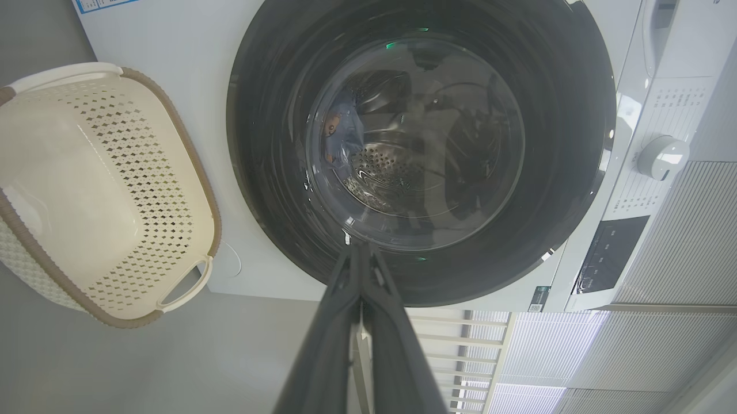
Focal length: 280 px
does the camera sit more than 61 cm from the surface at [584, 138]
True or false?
false

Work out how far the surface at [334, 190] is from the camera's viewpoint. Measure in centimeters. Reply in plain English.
The surface at [334, 190] is at a depth of 44.0 cm.

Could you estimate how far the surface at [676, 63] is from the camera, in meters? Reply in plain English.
In camera coordinates, the surface at [676, 63] has a depth of 0.271 m.

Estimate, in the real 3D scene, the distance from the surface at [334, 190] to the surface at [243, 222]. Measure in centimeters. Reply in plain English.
Taking depth into account, the surface at [334, 190] and the surface at [243, 222] are 16.2 cm apart.

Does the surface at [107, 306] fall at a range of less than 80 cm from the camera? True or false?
true

